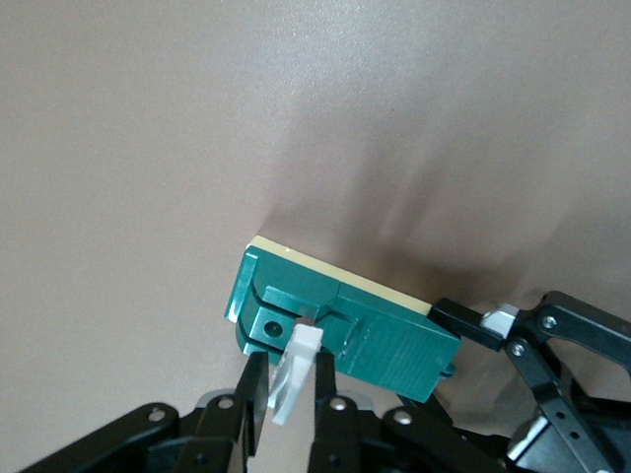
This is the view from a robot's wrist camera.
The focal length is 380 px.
**Question:** i need the depth for the surface at (x=359, y=20)
I need it in centimeters. Round it. Format: JSON
**Answer:** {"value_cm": 17}

**Question:** What's the range from the camera to the surface at (x=95, y=386)? I need it in centimeters. Round it. Format: JSON
**Answer:** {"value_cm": 26}

**Question:** Along the viewing direction, how far away is the surface at (x=439, y=259)? I need it in centimeters. Round it. Format: JSON
**Answer:** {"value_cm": 20}

**Question:** which of the surface at (x=75, y=136) and the surface at (x=572, y=17) does the camera see from farther away
Format: JSON
**Answer:** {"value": "surface at (x=75, y=136)"}

**Question:** Distance of the surface at (x=527, y=369) from the lens? I need it in centimeters. Round it. Format: JSON
**Answer:** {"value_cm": 17}

**Question:** how far is the surface at (x=359, y=20) from the surface at (x=95, y=386) in real life
I need it in centimeters. Round it. Format: JSON
**Answer:** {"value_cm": 28}

**Question:** Estimate the distance from the camera to the surface at (x=119, y=32). I need it in centimeters. Round it. Format: JSON
**Answer:** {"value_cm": 19}

